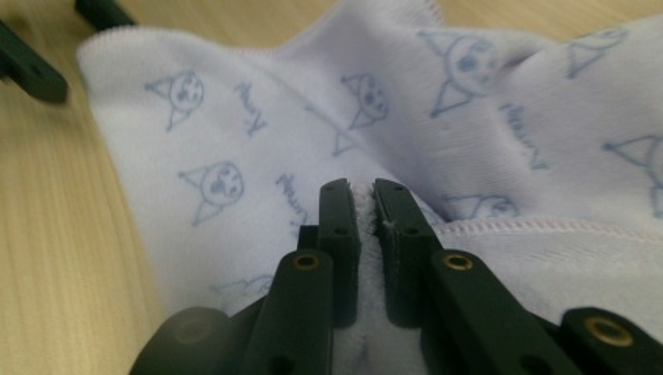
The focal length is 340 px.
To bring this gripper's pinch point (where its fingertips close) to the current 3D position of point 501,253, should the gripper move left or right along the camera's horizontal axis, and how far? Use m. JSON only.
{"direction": "right", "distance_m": 0.046}

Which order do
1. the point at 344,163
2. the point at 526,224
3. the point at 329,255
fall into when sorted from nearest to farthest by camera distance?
the point at 329,255, the point at 526,224, the point at 344,163

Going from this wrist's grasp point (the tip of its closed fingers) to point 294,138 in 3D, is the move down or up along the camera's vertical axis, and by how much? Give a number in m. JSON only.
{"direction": "up", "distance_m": 0.030}

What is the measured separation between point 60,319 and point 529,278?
0.170 meters

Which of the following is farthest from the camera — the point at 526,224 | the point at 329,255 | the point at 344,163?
the point at 344,163

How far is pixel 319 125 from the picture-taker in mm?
164

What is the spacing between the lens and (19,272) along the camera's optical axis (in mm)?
140

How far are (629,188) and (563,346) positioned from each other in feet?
0.317

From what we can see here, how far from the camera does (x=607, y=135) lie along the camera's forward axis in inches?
4.93

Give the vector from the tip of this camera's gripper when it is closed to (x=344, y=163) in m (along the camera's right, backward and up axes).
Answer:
(-0.003, -0.039, 0.017)

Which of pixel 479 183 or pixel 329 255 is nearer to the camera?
pixel 329 255

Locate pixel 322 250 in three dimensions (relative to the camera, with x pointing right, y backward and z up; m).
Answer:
(-0.002, -0.077, -0.014)

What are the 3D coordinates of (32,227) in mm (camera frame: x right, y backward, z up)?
(-133, -150, -18)

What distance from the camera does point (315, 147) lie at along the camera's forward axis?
159 millimetres

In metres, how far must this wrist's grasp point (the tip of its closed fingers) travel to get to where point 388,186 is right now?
0.012

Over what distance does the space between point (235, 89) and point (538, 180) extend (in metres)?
0.141

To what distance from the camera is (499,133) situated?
133mm

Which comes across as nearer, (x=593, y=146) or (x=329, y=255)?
(x=329, y=255)

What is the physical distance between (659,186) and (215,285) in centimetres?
15.2

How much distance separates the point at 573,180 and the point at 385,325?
10.1 cm

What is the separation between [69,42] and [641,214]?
306 millimetres

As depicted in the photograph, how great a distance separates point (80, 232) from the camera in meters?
0.148

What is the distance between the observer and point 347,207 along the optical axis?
3.55 inches

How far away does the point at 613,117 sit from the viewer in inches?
4.85

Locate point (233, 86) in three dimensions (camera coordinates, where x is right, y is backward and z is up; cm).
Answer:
(-4.8, -16.8, 5.0)

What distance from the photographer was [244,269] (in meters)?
0.116
